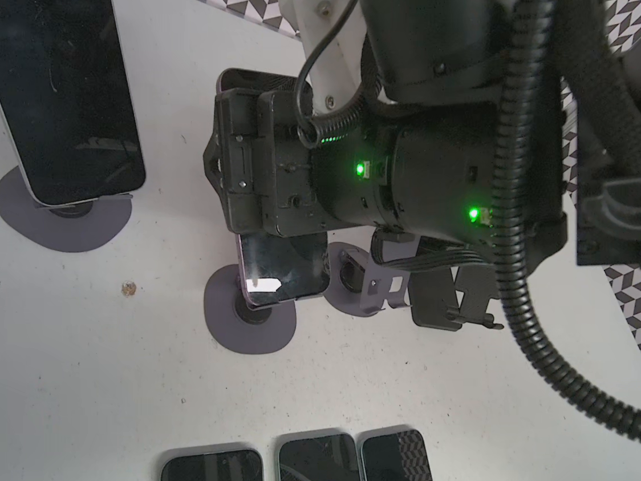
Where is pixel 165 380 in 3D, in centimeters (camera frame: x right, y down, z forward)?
(-11.5, 10.0, 28.1)

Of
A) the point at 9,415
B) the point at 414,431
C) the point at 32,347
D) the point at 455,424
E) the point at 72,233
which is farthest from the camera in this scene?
the point at 455,424

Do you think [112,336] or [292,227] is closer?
[292,227]

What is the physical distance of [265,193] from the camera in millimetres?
204

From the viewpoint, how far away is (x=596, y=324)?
0.587 meters

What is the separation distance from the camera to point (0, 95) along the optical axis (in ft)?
0.786

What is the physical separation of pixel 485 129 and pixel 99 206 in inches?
12.12

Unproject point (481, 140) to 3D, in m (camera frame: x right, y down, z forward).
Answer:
(0.057, -0.032, 0.137)

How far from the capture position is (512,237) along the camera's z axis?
0.120 meters

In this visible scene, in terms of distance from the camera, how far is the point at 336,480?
0.944 feet

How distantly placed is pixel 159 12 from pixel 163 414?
0.420 metres

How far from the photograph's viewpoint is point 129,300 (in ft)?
0.988

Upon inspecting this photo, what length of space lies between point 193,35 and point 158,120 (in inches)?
5.53

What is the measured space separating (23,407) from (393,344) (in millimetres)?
307

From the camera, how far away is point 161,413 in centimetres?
26.9

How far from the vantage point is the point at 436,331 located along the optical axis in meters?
0.427

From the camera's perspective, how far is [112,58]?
10.42 inches

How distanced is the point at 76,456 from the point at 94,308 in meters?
0.096

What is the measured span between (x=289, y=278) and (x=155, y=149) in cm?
19.6

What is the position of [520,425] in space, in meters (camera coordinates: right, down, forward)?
(0.233, 0.200, 0.411)

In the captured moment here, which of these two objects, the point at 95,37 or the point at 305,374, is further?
the point at 305,374

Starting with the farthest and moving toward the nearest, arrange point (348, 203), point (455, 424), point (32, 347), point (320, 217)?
point (455, 424)
point (32, 347)
point (320, 217)
point (348, 203)

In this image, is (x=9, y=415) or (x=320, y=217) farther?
(x=9, y=415)
